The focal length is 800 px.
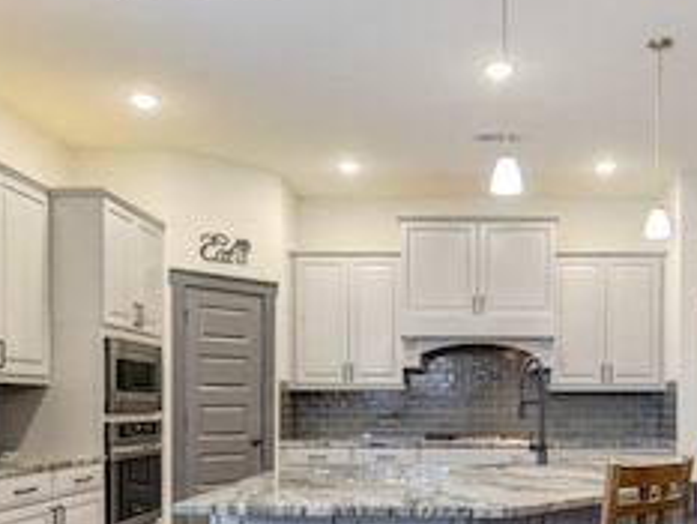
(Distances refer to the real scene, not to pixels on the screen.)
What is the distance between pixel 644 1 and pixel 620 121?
1484 mm

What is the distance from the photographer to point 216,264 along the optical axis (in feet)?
19.3

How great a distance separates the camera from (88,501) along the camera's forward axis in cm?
439

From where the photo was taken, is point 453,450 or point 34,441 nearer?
point 34,441

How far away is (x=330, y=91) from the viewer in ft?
15.3

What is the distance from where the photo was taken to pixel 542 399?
6.24 meters

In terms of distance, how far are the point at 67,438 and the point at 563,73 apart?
3364mm

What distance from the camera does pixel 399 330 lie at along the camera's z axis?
628 centimetres

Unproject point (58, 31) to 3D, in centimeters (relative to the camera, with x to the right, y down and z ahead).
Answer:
(-129, -101, 412)

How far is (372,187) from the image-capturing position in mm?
6606

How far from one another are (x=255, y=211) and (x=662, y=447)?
3.55m

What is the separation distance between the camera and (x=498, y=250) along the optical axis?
20.5ft

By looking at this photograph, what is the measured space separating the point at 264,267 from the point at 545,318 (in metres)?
2.17

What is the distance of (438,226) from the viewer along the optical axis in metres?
6.33

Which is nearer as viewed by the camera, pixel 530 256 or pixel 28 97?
pixel 28 97

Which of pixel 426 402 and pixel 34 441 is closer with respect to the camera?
pixel 34 441

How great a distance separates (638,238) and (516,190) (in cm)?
342

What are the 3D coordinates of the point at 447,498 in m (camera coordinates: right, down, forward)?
(0.32, 0.75, 2.41)

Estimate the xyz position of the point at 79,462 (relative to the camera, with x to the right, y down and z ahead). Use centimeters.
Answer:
(-140, 109, 434)

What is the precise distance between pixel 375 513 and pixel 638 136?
12.1 feet

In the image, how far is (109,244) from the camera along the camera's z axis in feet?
16.2
